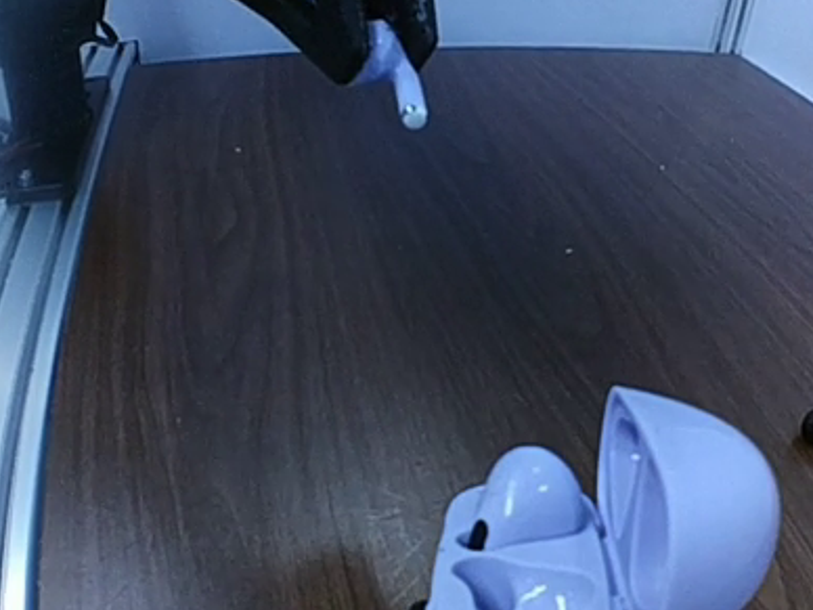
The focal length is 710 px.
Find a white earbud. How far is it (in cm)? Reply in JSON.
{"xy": [533, 499], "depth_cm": 8.4}
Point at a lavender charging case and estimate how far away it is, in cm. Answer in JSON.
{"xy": [673, 550], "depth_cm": 6.2}
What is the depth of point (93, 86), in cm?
53.6
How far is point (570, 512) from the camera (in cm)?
8.4
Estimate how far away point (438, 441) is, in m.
0.294
